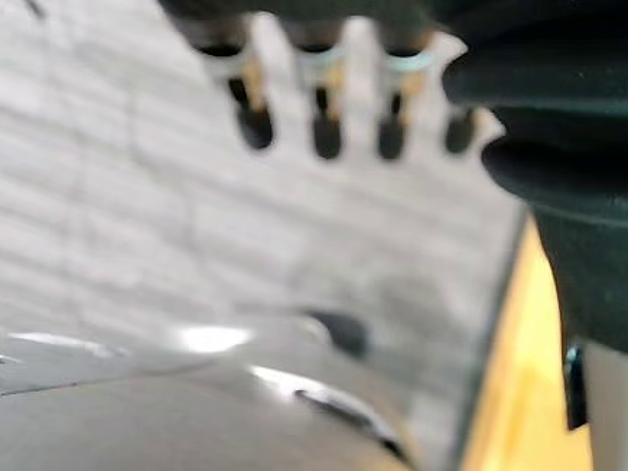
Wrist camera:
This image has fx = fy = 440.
**What's the range from the camera to the spot at (18,409)?**
12.3 cm.

**Not the pixel distance, the real one: how far is the spot at (361,348) from the spot at (18,409)?**
47.5 cm.

**What is the distance between the camera and the spot at (152,429)?**
12.1 cm.

**what depth is the spot at (80,55) at**
59.8 cm.

